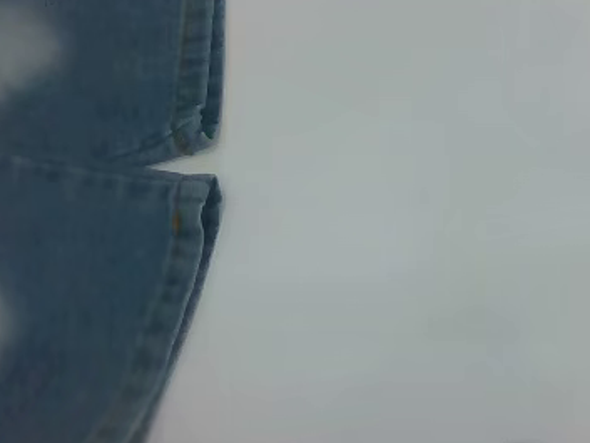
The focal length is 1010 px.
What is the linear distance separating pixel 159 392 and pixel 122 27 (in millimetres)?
231

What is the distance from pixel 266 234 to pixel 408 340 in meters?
0.091

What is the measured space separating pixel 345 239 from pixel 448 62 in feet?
0.403

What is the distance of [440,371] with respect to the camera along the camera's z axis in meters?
0.442

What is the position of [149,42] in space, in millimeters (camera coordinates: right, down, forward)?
(-81, -100, 580)

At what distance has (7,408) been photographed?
0.464m

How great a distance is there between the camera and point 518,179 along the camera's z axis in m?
0.493

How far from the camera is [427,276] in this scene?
0.470m

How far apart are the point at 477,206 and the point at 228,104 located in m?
0.148

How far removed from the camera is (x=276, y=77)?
1.817 feet

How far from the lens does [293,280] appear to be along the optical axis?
48.0cm

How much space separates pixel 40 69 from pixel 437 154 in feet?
0.749

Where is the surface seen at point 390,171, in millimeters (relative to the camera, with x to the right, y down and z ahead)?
(48, -25, 508)

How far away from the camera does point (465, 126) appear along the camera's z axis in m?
0.516

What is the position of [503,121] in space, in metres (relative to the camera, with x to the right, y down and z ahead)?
(0.107, -0.051, 0.515)

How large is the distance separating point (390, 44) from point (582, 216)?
150 mm

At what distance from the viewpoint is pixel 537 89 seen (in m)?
0.523

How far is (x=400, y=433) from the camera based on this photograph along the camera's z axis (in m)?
0.429
